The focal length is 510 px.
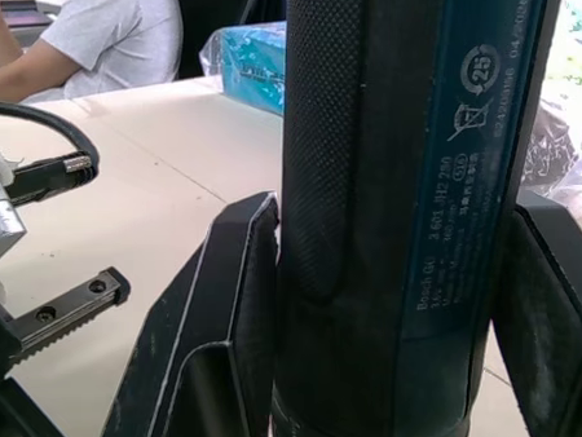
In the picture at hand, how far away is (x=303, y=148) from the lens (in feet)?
0.232

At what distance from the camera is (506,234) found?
0.245ft

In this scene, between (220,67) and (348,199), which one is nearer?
(348,199)

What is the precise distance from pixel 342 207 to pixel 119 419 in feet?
0.120

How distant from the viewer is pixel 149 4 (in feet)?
2.996

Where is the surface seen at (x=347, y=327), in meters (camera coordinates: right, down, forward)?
(0.008, 0.016, 0.076)

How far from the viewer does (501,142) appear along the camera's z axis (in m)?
0.064

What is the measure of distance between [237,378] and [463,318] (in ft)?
0.115

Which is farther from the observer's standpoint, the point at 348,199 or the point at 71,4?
the point at 71,4

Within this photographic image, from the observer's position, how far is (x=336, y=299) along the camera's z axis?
7.5 centimetres

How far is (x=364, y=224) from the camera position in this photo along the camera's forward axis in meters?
0.069

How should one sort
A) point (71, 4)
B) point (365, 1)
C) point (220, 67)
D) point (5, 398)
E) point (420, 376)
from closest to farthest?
point (365, 1) → point (420, 376) → point (5, 398) → point (220, 67) → point (71, 4)

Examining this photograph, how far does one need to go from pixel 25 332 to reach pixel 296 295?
4.41 inches

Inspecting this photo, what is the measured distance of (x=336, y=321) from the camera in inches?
3.02

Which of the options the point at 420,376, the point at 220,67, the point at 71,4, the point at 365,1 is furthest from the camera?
the point at 71,4

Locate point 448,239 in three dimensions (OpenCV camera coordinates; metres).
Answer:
(0.022, 0.003, 0.069)

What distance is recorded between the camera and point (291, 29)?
6.7 cm

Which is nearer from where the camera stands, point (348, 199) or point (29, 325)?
point (348, 199)

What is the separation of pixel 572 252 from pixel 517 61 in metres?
0.027

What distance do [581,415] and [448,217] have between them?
0.096 ft

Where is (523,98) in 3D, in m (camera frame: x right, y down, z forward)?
(0.030, -0.015, 0.062)

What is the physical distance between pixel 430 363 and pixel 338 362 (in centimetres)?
1.4

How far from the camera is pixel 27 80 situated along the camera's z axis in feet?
2.947
